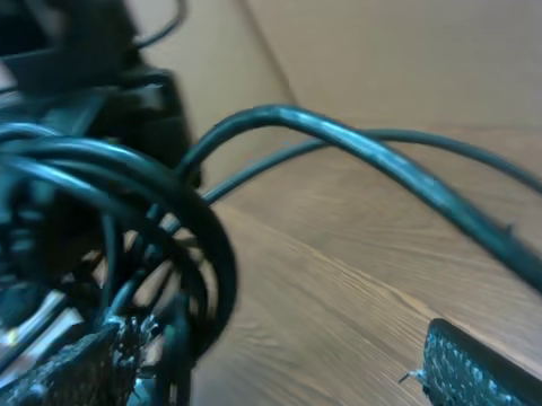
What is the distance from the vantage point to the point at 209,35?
992 mm

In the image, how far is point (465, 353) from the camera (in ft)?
0.235

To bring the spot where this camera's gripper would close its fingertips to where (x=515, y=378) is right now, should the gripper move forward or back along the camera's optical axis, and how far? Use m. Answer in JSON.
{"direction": "back", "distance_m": 0.034}

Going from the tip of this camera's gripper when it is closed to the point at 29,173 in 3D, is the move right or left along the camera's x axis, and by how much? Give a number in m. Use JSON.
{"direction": "left", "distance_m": 0.083}

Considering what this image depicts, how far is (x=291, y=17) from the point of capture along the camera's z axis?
88.6cm

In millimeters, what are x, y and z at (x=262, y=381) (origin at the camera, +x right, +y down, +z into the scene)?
(-11, 249, 509)

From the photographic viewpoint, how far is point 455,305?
44.3 centimetres

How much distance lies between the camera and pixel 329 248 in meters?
0.641

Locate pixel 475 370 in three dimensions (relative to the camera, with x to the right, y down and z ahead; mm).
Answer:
(39, 32, 68)

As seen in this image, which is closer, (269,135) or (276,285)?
(276,285)

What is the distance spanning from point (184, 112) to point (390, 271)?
0.437 metres

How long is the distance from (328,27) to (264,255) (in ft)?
1.719

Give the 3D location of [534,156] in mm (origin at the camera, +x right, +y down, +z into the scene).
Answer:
(412, -73, 551)

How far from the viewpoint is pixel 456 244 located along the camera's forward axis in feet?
1.666

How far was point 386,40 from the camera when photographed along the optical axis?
2.323 feet

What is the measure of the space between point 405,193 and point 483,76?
236 mm

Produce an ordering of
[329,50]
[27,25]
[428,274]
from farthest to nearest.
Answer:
[329,50] → [428,274] → [27,25]

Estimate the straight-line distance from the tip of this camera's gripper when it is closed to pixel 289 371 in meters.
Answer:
0.450

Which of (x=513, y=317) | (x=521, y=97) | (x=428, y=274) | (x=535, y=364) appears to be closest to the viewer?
(x=535, y=364)

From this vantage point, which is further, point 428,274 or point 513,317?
point 428,274

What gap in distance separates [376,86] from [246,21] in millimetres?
448

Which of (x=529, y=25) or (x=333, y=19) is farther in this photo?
(x=333, y=19)

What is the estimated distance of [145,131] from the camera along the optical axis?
0.184 meters

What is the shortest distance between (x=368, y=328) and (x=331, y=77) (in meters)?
0.650

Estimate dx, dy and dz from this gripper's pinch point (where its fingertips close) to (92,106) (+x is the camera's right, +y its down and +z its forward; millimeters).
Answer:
(-77, -74, 58)

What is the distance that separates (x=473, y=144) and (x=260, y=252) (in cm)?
44.6

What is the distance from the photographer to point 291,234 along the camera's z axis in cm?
72.8
